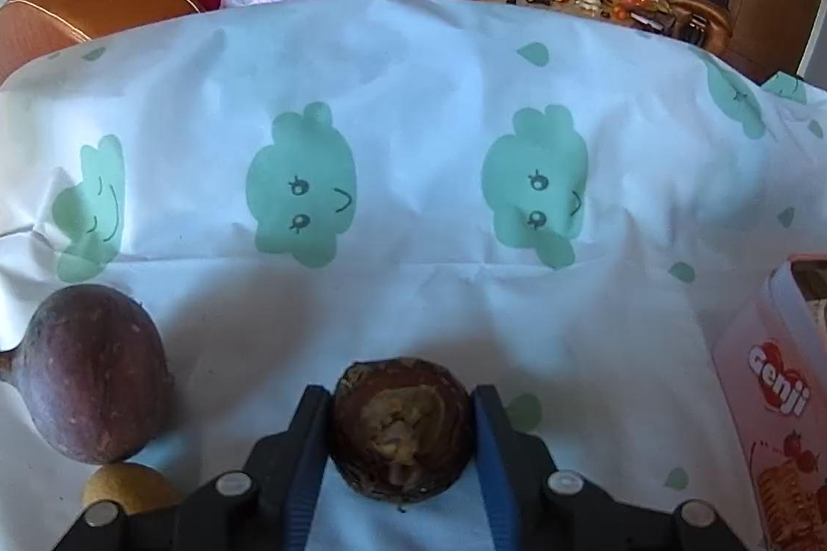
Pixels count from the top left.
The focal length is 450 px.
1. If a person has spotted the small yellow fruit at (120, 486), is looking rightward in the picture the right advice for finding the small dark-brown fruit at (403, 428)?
yes
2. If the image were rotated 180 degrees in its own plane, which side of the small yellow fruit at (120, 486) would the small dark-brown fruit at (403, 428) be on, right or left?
left
